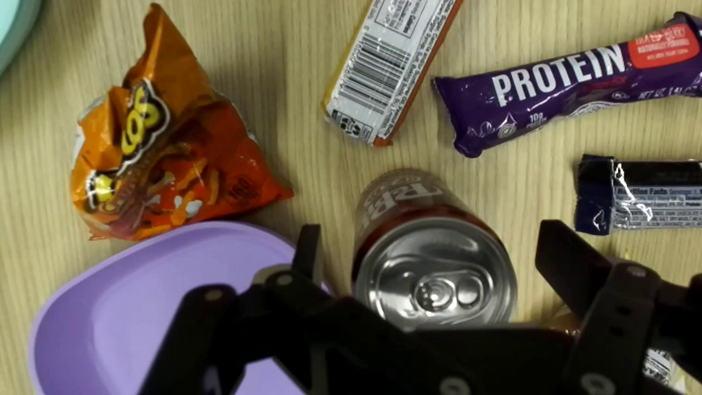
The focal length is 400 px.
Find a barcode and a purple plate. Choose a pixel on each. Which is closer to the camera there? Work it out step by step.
Barcode: pixel (378, 72), depth ~ 19.4 cm
Purple plate: pixel (110, 307), depth ~ 25.0 cm
Compare the depths: 19.4 < 25.0
Closer to the camera: barcode
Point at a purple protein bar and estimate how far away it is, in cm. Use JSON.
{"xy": [549, 87], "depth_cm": 19.5}
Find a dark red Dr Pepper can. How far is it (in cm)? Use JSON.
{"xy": [406, 203], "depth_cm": 16.0}
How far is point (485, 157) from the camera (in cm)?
22.5
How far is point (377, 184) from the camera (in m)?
0.215
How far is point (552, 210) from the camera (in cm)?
23.1
